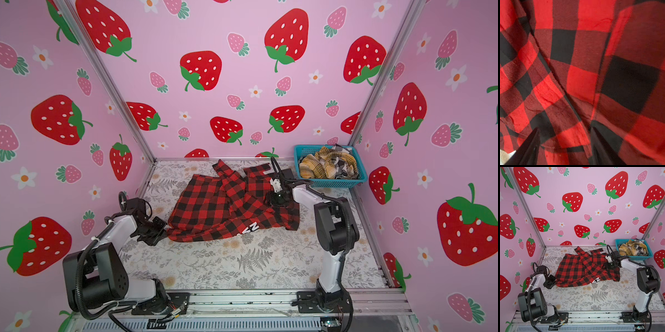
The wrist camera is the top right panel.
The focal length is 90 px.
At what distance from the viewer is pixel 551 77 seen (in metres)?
0.125

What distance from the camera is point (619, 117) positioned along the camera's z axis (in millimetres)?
108

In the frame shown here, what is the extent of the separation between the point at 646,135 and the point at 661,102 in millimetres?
33

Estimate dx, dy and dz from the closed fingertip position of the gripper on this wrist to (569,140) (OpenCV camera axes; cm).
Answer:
(0.0, 2.6, 3.4)

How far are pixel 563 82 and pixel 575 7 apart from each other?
8.3cm

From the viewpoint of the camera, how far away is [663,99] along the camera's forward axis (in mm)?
97

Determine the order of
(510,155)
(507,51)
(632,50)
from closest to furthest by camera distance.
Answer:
(632,50) < (507,51) < (510,155)

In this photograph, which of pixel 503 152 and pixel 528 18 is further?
pixel 503 152

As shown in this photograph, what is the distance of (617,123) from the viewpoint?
10.8 cm

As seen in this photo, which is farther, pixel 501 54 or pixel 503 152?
pixel 503 152

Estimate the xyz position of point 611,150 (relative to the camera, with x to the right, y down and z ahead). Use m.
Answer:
(0.020, 0.044, 0.071)

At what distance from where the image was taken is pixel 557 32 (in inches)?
4.43

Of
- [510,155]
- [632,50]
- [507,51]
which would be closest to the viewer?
[632,50]

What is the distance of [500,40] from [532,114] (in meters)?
0.116

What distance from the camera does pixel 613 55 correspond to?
0.099 meters

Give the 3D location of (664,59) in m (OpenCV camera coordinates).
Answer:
(0.067, -0.018, 0.092)

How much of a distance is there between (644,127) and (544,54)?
14.0 centimetres

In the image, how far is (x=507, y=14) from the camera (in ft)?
0.345

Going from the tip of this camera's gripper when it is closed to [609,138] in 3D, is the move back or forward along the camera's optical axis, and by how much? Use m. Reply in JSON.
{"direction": "forward", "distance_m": 0.023}

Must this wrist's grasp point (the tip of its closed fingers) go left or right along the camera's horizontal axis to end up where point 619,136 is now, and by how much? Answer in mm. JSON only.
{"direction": "right", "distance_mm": 58}

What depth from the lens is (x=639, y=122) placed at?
0.341 feet

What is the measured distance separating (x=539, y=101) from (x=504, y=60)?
0.081 m

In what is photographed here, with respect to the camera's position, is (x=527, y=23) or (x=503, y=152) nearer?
(x=527, y=23)

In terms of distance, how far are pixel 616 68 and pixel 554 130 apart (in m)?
0.113

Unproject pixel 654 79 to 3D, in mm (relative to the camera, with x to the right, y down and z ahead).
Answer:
(63, -3, 96)

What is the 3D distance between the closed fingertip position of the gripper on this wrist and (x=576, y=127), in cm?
3.2

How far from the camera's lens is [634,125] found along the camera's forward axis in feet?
0.345
